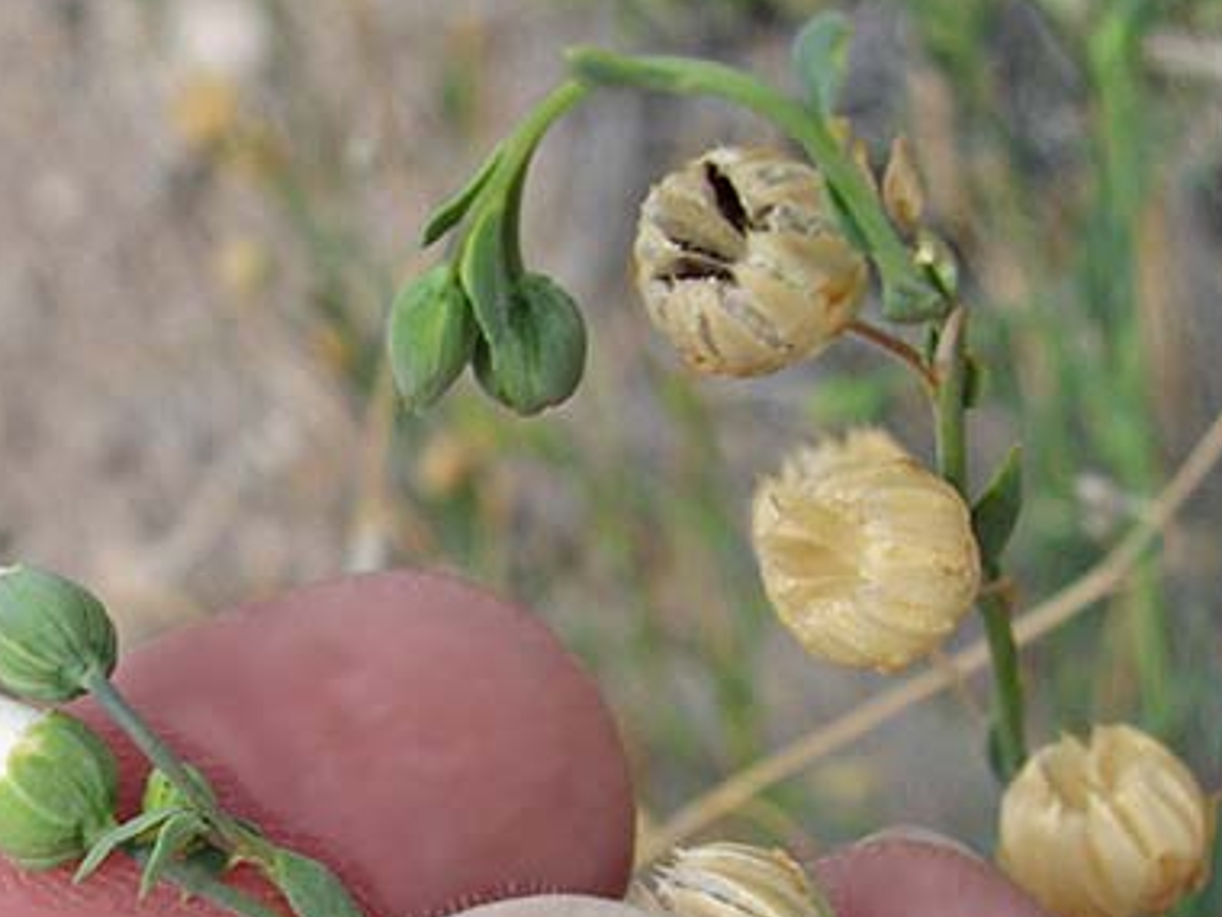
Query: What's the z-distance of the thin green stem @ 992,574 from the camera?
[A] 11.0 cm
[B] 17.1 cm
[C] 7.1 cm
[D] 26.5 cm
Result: [A]
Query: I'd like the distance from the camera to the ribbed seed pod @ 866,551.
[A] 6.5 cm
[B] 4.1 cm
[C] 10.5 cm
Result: [C]
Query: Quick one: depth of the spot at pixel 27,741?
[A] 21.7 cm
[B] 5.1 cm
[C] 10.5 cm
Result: [C]
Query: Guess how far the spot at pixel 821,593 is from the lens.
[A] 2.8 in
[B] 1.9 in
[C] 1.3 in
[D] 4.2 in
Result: [D]
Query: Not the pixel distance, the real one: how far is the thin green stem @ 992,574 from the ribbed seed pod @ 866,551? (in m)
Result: 0.006 m
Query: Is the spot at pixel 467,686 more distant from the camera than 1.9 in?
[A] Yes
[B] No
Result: [A]
